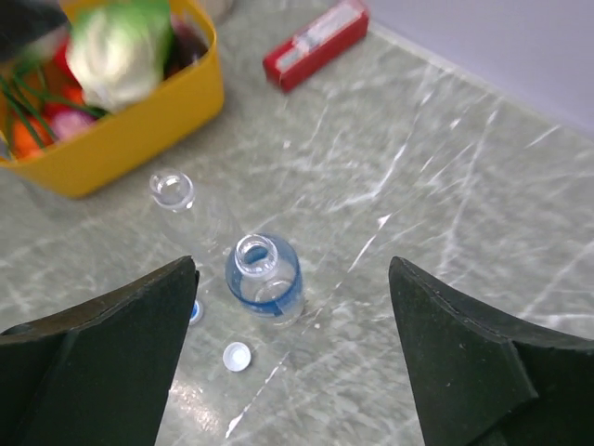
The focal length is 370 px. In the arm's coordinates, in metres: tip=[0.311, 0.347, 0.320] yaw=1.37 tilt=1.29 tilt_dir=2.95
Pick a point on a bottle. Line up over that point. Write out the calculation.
Bottle: at (263, 271)
Where the gripper would land: (310, 341)
Gap right in the image ≈ -0.030 m
Gap up in the image ≈ 0.032 m
Image right, in the arm's axes = (cos(yaw), sin(yaw)) = (cos(1.37), sin(1.37)) = (0.199, 0.980)
Image up, in the arm's axes = (-sin(yaw), cos(yaw)) = (-0.980, 0.199)
Move = gap right × image right + gap up × image up = -0.030 × (0.199, 0.980) + 0.032 × (-0.980, 0.199) = (-0.037, -0.023) m
Target = tip + move = (0.311, 0.347) + (-0.037, -0.023) = (0.274, 0.324) m
Distance to move = √((-0.037)² + (-0.023)²) = 0.044 m
Lined up to begin with (within 0.02 m)? 0.044 ≥ 0.02, so no
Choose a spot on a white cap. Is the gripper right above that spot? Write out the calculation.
White cap: at (238, 355)
Where the gripper would land: (310, 341)
Gap right in the image ≈ -0.083 m
Gap up in the image ≈ -0.016 m
Image right, in the arm's axes = (cos(yaw), sin(yaw)) = (cos(1.37), sin(1.37)) = (0.199, 0.980)
Image up, in the arm's axes = (-sin(yaw), cos(yaw)) = (-0.980, 0.199)
Move = gap right × image right + gap up × image up = -0.083 × (0.199, 0.980) + (-0.016) × (-0.980, 0.199) = (-0.001, -0.085) m
Target = tip + move = (0.311, 0.347) + (-0.001, -0.085) = (0.310, 0.262) m
Distance to move = √((-0.001)² + (-0.085)²) = 0.085 m
Lined up (within 0.02 m)? 0.085 ≥ 0.02, so no
